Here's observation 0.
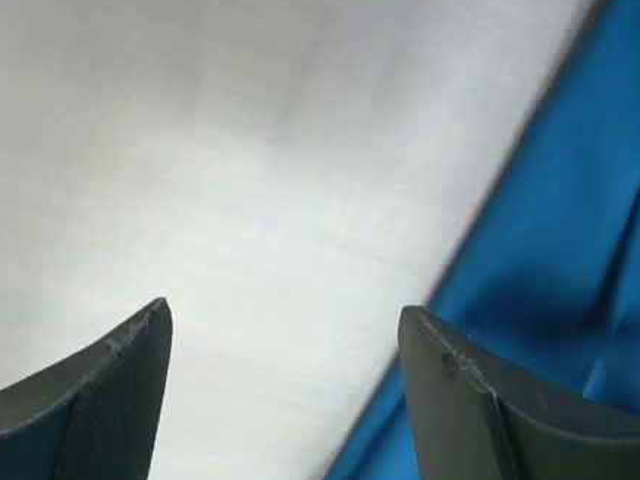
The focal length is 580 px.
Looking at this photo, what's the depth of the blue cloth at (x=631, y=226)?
22.9 centimetres.
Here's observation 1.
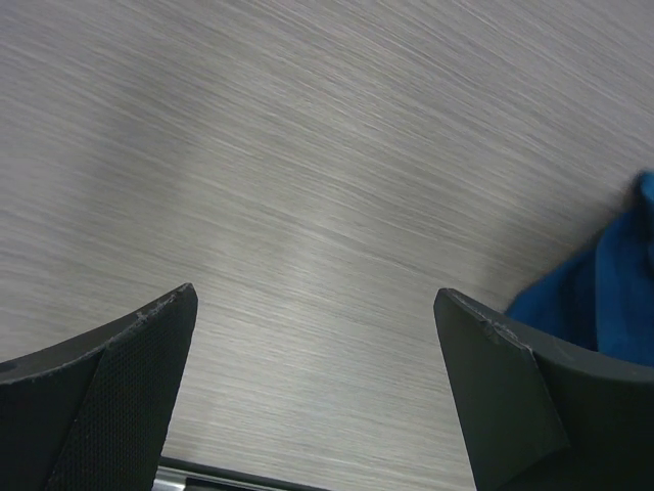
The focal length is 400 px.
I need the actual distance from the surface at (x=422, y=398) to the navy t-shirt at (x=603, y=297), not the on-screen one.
22.0 centimetres.
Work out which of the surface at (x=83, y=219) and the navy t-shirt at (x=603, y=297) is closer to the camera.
The surface at (x=83, y=219).
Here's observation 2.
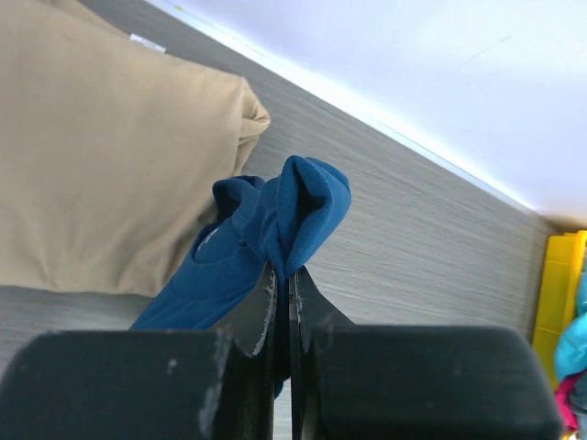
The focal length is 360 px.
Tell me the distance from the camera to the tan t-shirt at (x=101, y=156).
29.7 centimetres.
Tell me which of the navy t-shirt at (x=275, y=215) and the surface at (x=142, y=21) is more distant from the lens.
The surface at (x=142, y=21).
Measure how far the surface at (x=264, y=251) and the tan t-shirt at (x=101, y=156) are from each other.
22.7 centimetres.
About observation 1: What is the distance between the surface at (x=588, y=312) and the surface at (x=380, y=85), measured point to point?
31.9 centimetres.
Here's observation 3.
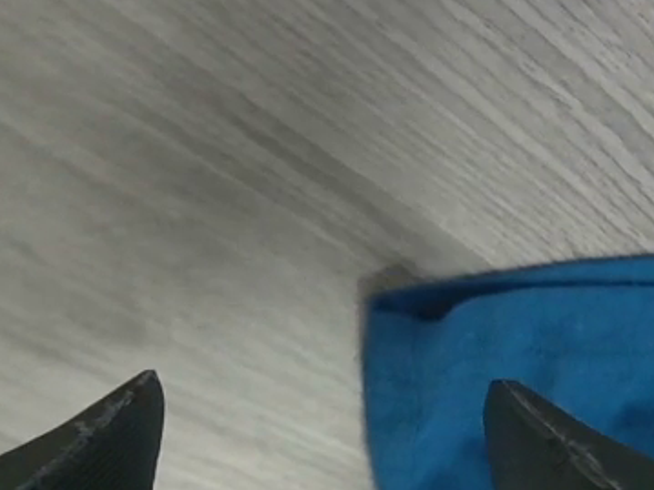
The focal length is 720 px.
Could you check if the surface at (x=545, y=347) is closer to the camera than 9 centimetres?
Nope.
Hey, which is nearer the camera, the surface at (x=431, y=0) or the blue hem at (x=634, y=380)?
The surface at (x=431, y=0).
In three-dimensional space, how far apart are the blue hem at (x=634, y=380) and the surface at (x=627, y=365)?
0.6 centimetres.
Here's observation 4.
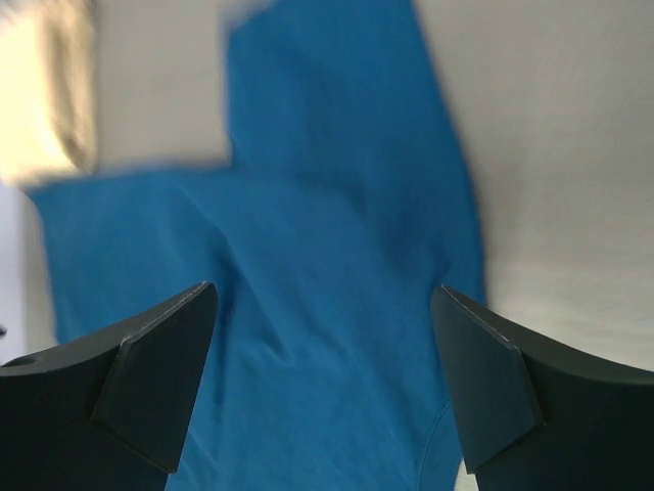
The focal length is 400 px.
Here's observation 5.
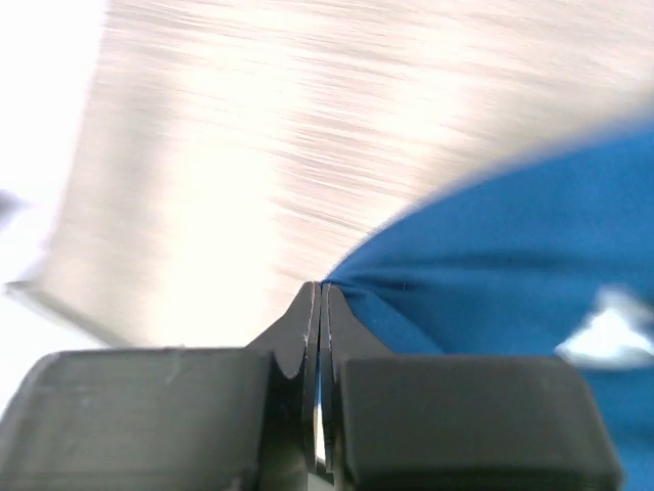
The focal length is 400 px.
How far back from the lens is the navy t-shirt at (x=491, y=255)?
31.3 centimetres.
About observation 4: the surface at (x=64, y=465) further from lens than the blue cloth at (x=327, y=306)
Nope.
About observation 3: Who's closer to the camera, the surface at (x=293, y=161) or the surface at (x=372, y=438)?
The surface at (x=293, y=161).
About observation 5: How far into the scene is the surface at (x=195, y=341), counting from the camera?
43.7 centimetres.
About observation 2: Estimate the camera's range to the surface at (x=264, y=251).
14.0 centimetres.
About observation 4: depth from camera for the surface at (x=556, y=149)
23.0 centimetres.
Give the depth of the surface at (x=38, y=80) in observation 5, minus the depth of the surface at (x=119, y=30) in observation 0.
32.4 centimetres.
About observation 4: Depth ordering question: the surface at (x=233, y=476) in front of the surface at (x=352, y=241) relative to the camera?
Nope.
